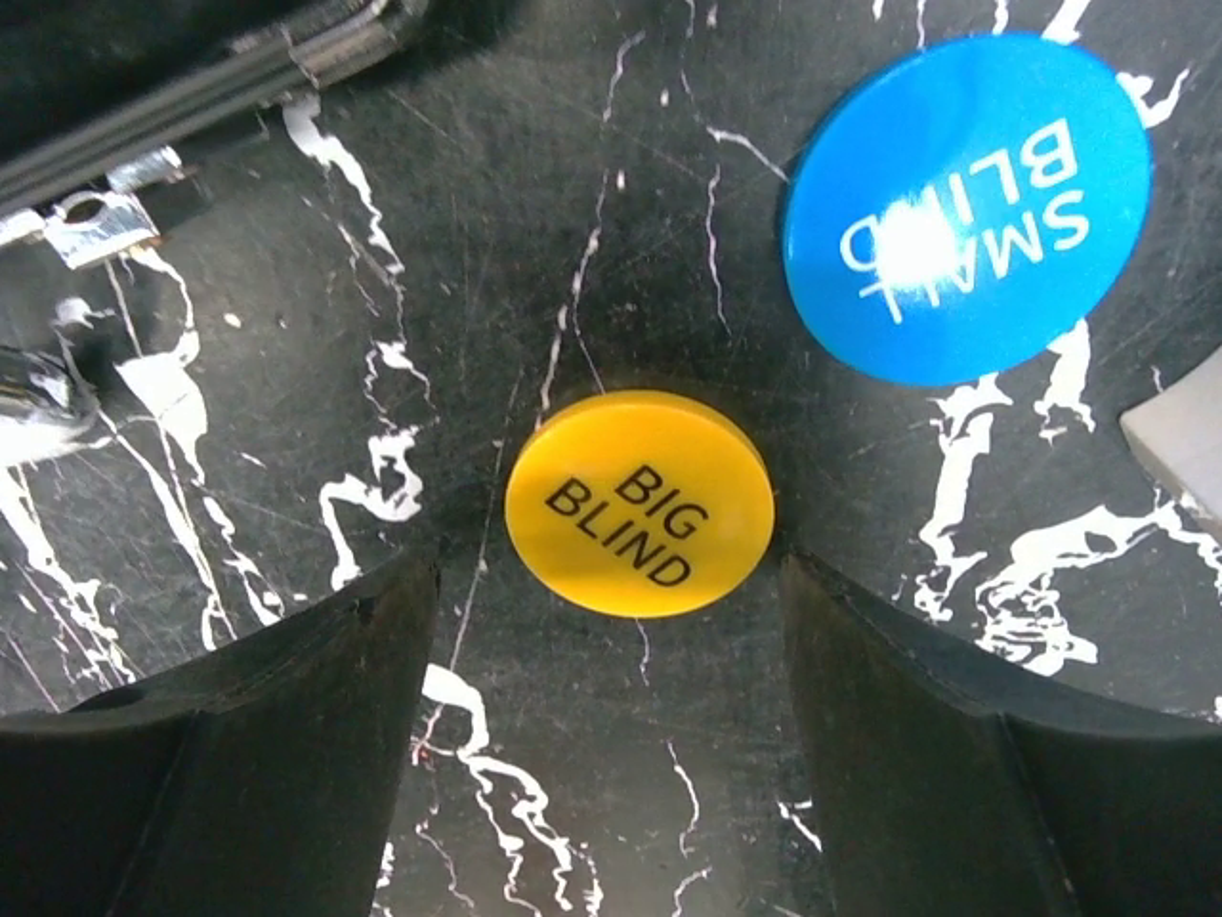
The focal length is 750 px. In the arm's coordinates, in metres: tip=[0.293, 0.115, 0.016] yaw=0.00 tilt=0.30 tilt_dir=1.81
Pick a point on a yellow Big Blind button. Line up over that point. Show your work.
Yellow Big Blind button: at (638, 501)
Spot straight below the gripper: (604, 565)
Offset right in the picture ≈ 0.007 m
Offset up in the picture ≈ 0.018 m
Picture right, in the arm's axes = (cos(yaw), sin(yaw)) = (cos(0.00), sin(0.00)) = (1.000, 0.000)
Picture up, in the arm's axes = (-sin(yaw), cos(yaw)) = (0.000, 1.000)
Move = offset right * picture right + offset up * picture up = 0.007 * (1.000, 0.000) + 0.018 * (0.000, 1.000) = (0.007, 0.018) m
Goal = tip + move = (0.293, 0.115) + (0.007, 0.018) = (0.300, 0.133) m
Length of the move = sqrt(0.007^2 + 0.018^2) = 0.019 m
Lined up before the move (within 0.02 m)? 0.019 < 0.02, so yes
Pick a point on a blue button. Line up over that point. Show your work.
Blue button: at (969, 199)
Spot straight below the gripper: (604, 565)
Offset right in the picture ≈ 0.052 m
Offset up in the picture ≈ 0.072 m
Picture right, in the arm's axes = (cos(yaw), sin(yaw)) = (cos(0.00), sin(0.00)) = (1.000, 0.000)
Picture up, in the arm's axes = (-sin(yaw), cos(yaw)) = (0.000, 1.000)
Move = offset right * picture right + offset up * picture up = 0.052 * (1.000, 0.000) + 0.072 * (0.000, 1.000) = (0.052, 0.072) m
Goal = tip + move = (0.293, 0.115) + (0.052, 0.072) = (0.345, 0.187) m
Length of the move = sqrt(0.052^2 + 0.072^2) = 0.089 m
Lined up before the move (within 0.02 m)? 0.089 >= 0.02, so no
